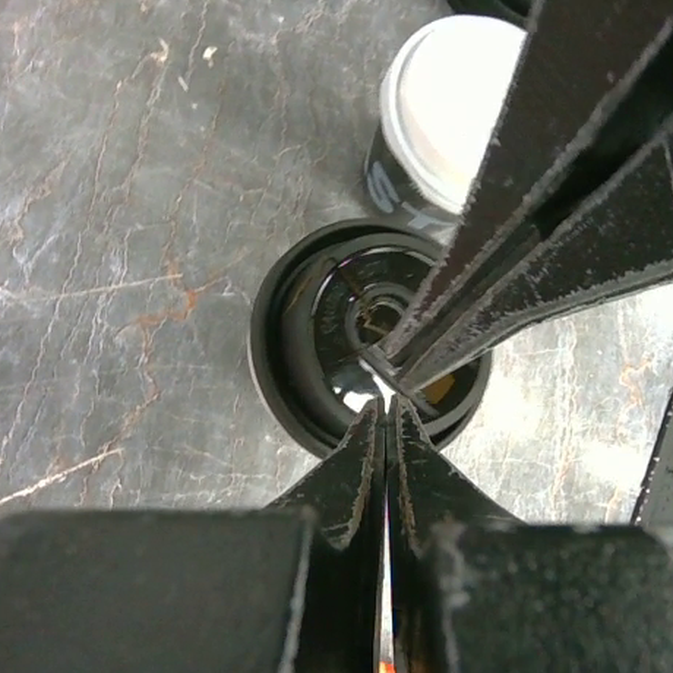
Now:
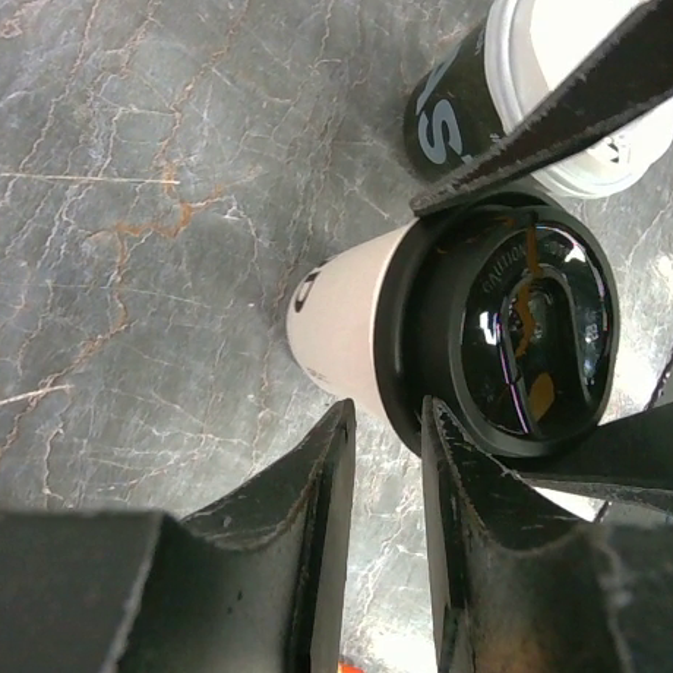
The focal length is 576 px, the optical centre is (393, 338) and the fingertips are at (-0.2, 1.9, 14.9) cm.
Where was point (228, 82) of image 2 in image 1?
[209, 188]
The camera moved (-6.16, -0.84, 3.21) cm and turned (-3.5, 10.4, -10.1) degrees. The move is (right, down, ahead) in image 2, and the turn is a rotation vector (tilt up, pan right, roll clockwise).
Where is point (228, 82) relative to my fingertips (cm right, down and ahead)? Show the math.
In image 1: (209, 188)
Lens distortion: small
Without the rotation = (209, 188) rotated by (3.5, -10.4, 10.1) degrees = (117, 94)
Shift in x = 117 − 228 = -111 px
Pixels from centre = 117 − 393 = -276 px
Depth = (focal length × move right − pixels from centre × move ahead) ÷ shift = (576 × (-6.16) − (-276) × 3.21) ÷ (-111) = (-3548.16 − (-885.96)) ÷ (-111) = -2662.2 ÷ (-111) = 24.0 cm
Right of the camera = (x − centre x) × depth ÷ focal length = (228 − 393) × 24.0 ÷ 576 = -6.9 cm
Down from the camera = (y − centre y) × depth ÷ focal length = (82 − 338) × 24.0 ÷ 576 = -10.7 cm
From the fingertips = (right, down, depth) − fingertips = (-6.9, -10.7, 24.0) − (-0.2, 1.9, 14.9) = (-6.7, -12.6, 9.1) cm
Would closing now pinch that exact spot? no
